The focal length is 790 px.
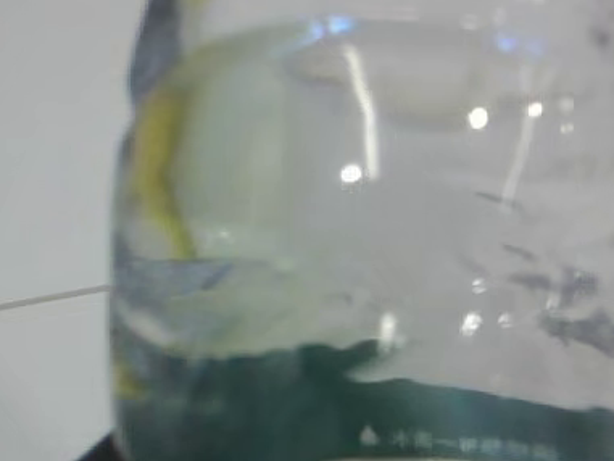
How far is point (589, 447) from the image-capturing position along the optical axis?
9.4 cm

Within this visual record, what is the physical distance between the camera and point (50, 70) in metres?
0.53

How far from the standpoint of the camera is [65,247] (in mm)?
414

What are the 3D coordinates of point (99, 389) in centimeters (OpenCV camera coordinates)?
(-8.8, 6.8, 35.4)

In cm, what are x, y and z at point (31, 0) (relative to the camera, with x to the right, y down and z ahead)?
(-20.0, -16.8, 59.3)

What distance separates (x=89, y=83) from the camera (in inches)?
20.26

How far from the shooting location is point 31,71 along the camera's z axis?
0.53 meters

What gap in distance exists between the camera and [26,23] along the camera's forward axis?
1.874ft

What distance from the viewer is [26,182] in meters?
0.45

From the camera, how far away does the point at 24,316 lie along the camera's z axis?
38.5 centimetres

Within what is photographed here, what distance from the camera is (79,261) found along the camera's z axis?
407mm
